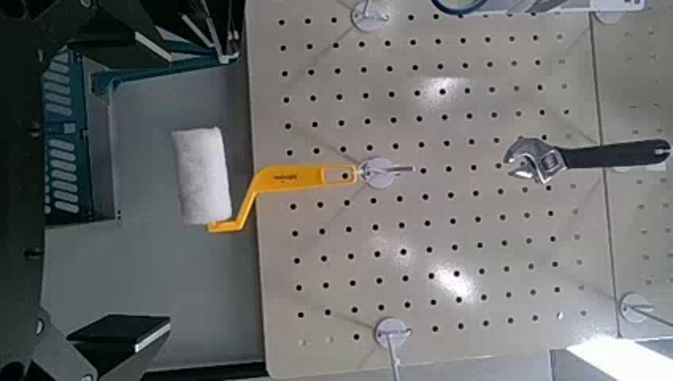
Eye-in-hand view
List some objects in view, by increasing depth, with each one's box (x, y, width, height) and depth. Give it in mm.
yellow paint roller: [171, 127, 188, 106], 277 mm
teal plastic basket: [43, 51, 52, 174], 288 mm
metal pegboard hook: [359, 157, 55, 32], 356 mm
metal pegboard hook: [375, 318, 36, 63], 367 mm
beige pegboard: [246, 0, 370, 378], 380 mm
metal pegboard hook: [619, 292, 54, 37], 390 mm
beige pegboard: [595, 2, 78, 336], 399 mm

